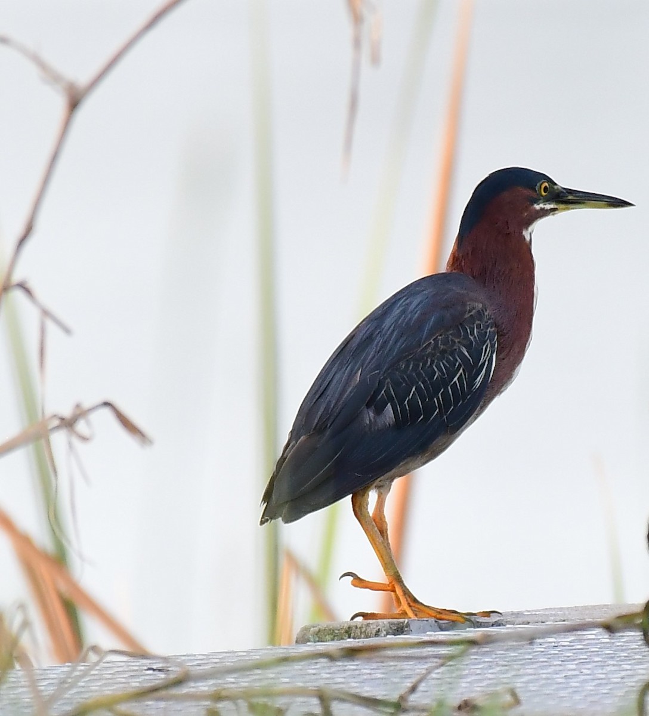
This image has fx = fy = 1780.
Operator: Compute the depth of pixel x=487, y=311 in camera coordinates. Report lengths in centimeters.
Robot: 133 centimetres
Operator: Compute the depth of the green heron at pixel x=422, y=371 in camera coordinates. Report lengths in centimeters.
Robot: 128 centimetres
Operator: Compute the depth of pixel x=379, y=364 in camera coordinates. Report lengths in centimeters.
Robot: 126 centimetres
